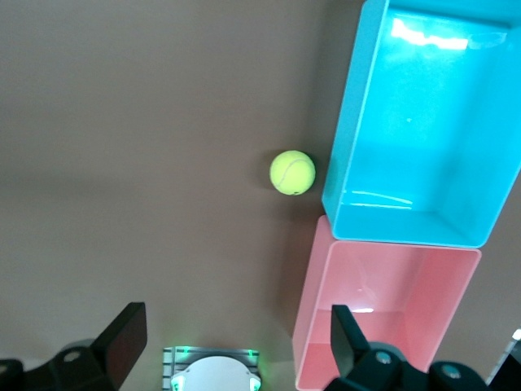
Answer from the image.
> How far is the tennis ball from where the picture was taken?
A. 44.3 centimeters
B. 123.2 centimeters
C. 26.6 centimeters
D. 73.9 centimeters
A.
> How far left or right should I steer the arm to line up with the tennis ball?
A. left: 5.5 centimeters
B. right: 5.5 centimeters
B.
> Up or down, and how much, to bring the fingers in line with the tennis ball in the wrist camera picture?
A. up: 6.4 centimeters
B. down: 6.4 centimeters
A.
